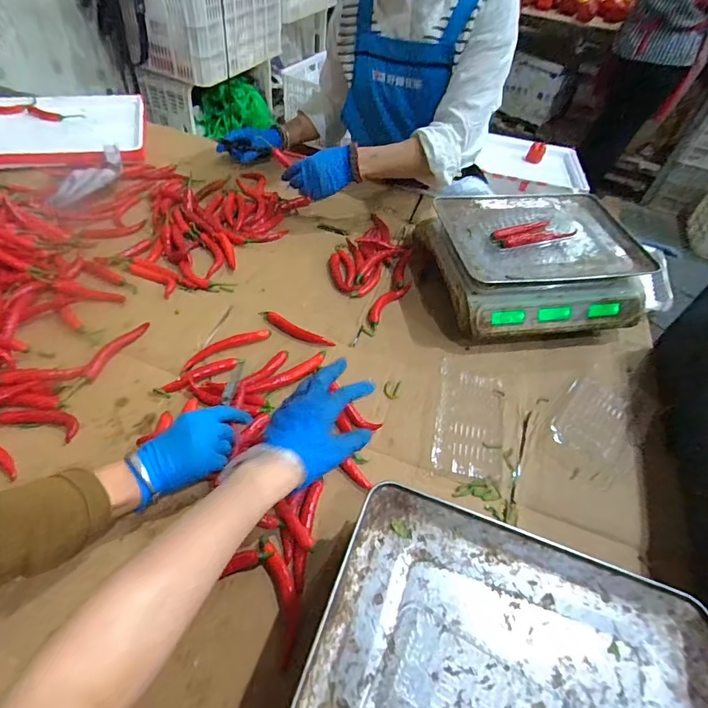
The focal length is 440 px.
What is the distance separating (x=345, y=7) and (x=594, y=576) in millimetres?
1111

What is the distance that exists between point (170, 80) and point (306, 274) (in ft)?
4.946

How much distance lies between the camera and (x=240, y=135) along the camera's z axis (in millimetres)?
1003

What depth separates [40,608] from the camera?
45.0 cm

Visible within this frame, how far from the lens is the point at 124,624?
11.52 inches

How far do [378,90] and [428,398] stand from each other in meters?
0.691

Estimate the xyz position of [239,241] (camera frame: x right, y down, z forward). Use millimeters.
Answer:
(-221, -217, 843)

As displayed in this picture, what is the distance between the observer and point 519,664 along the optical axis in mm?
373

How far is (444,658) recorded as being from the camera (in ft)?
1.216

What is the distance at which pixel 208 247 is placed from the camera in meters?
0.819

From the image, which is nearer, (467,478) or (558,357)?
(467,478)

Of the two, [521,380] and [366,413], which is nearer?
[366,413]

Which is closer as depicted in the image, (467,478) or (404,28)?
(467,478)

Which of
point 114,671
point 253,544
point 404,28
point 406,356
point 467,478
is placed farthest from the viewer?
point 404,28

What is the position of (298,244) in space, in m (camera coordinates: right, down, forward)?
(-0.111, -0.217, 0.868)

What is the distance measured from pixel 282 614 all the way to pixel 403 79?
3.142 feet

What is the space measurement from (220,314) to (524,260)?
1.667 feet

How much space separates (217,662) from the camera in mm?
434

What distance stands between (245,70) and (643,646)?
7.619 ft

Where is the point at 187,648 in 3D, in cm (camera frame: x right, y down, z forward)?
(-16.7, 29.6, 43.9)

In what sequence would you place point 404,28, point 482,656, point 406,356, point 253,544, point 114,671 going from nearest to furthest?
point 114,671 < point 482,656 < point 253,544 < point 406,356 < point 404,28

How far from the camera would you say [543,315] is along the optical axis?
0.715 m

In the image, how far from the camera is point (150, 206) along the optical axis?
2.997ft
